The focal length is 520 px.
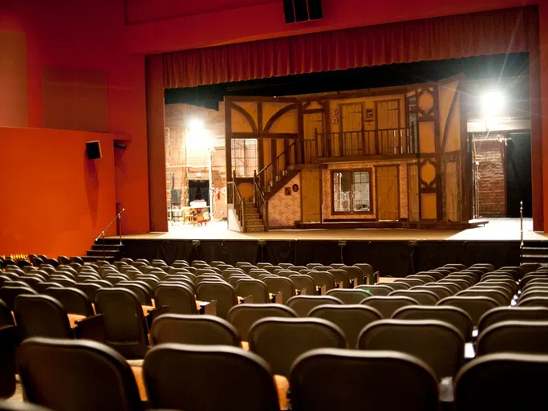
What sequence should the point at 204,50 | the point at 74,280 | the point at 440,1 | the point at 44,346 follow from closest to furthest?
the point at 44,346 → the point at 74,280 → the point at 440,1 → the point at 204,50

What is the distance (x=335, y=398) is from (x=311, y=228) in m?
16.8

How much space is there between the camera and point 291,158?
19.1 metres

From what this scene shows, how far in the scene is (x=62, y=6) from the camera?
15.5m

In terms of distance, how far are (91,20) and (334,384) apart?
1626 cm

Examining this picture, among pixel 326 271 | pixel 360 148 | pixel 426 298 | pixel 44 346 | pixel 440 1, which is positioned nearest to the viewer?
pixel 44 346

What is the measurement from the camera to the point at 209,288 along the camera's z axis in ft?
17.0

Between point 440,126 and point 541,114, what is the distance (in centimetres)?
462

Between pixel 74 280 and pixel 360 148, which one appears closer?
pixel 74 280

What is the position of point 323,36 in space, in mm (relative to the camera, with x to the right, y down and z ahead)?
(1333, -4521, 13799)

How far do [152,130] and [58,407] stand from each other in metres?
14.9

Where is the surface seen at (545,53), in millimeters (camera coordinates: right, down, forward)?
(6442, -3601, 12118)

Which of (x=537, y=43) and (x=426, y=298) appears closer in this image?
(x=426, y=298)

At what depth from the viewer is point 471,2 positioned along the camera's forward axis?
473 inches

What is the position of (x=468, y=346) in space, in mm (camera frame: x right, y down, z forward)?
(1066, 770, 2804)

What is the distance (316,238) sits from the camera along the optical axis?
1310 centimetres

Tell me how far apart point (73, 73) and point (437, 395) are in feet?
52.6

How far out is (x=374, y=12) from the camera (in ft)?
41.9

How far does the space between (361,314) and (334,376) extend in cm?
142

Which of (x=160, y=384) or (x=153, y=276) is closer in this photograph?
(x=160, y=384)

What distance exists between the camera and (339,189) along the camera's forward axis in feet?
60.9

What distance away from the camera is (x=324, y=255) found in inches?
501

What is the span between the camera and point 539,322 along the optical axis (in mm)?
2265
